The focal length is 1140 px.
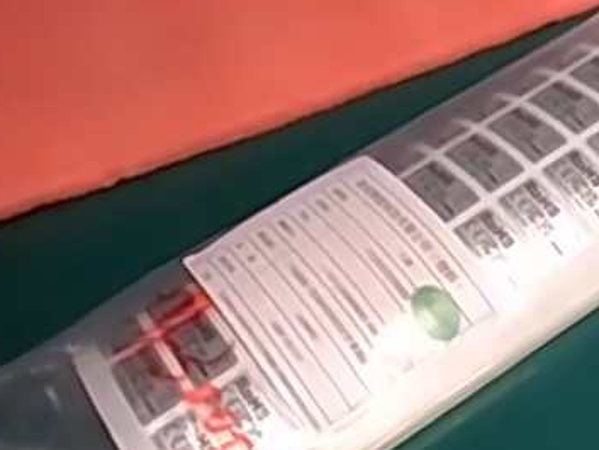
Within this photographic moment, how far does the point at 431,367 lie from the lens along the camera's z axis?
1.179 ft

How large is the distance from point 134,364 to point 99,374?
0.014 meters

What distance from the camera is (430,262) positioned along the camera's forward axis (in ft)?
1.206

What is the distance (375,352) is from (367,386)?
0.011 m

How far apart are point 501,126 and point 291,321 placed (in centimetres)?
10.7

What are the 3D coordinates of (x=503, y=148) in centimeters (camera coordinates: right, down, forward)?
(7.1, -2.7, 39.4)

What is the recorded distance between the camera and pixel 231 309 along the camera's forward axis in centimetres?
38.1

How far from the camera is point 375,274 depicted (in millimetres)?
371

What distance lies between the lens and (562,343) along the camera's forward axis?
371mm

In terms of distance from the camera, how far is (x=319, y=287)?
376 millimetres

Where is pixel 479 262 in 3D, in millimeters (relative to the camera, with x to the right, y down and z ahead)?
(58, 12, 369)

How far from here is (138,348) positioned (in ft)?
1.257

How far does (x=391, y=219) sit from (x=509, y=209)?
40 mm

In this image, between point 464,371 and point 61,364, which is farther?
point 61,364

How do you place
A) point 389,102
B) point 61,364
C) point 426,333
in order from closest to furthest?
point 426,333 → point 61,364 → point 389,102

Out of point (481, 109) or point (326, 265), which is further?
point (481, 109)

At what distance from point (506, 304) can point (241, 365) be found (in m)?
0.086

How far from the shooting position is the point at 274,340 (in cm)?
36.7

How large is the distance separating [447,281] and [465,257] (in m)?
0.012

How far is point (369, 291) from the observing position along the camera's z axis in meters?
0.369

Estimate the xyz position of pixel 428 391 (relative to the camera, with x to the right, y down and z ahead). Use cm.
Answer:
(4.1, 5.3, 36.1)

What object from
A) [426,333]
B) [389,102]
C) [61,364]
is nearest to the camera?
[426,333]
